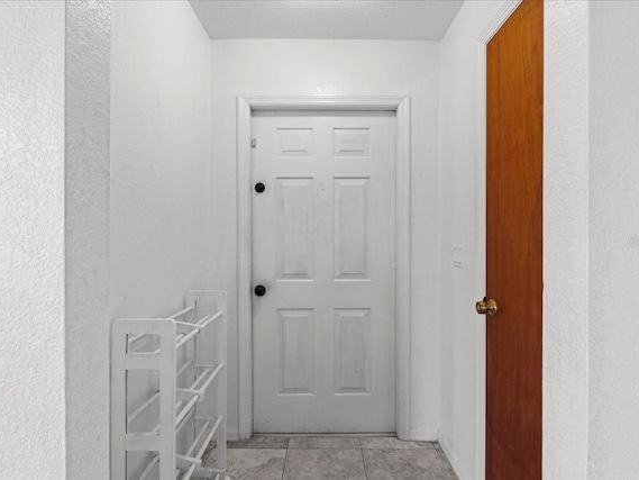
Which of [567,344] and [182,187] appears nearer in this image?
[567,344]

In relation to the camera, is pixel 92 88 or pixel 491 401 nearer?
pixel 92 88

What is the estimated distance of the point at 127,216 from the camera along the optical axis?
59.8 inches

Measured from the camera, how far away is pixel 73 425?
2.64 feet

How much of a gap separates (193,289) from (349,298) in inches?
35.2

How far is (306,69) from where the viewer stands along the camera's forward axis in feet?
8.15

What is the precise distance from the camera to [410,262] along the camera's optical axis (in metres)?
2.49

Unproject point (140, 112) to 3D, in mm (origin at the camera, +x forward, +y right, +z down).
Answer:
(1622, -664, -472)

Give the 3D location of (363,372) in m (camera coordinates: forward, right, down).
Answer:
(2.59, 0.26, 0.79)

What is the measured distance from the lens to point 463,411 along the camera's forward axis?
209 cm

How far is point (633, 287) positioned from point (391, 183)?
5.57 feet

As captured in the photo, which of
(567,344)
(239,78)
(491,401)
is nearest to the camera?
(567,344)

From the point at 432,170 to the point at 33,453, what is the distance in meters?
2.20

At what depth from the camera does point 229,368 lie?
251cm

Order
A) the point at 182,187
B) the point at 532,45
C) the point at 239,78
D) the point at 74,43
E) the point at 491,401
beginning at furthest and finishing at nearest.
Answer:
the point at 239,78 → the point at 182,187 → the point at 491,401 → the point at 532,45 → the point at 74,43

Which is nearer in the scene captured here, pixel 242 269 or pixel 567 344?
pixel 567 344

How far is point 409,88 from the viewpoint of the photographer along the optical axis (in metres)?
2.49

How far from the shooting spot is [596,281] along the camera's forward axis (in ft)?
2.99

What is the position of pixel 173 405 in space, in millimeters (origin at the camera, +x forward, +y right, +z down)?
(1433, -480, 543)

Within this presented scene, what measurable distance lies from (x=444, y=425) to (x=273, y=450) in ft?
3.13

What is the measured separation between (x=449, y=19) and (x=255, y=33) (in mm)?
1049

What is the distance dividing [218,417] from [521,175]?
1.67 meters

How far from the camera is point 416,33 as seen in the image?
2399mm
